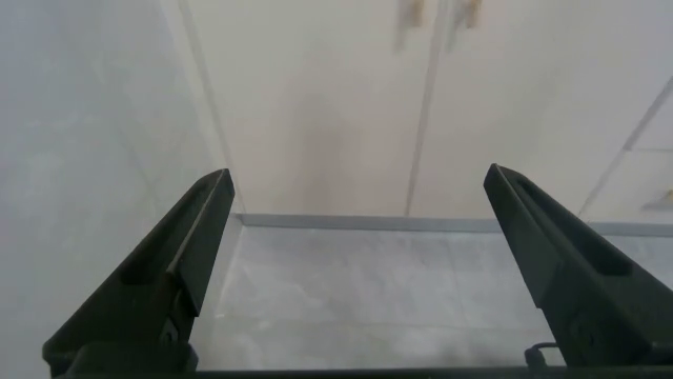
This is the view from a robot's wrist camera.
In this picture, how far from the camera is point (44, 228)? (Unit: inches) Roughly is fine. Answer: 14
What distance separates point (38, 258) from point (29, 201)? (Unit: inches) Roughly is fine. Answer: 2
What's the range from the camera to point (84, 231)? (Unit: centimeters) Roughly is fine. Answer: 40
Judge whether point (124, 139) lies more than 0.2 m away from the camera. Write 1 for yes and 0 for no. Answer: 1
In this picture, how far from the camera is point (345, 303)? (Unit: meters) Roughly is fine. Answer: 0.78
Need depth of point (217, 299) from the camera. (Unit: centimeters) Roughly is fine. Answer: 77
